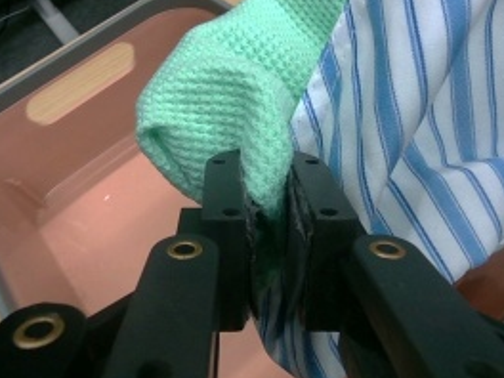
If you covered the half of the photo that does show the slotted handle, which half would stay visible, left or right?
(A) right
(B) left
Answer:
A
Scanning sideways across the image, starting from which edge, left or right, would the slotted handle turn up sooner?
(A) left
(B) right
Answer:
A
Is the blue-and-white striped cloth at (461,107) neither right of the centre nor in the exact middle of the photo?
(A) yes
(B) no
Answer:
B
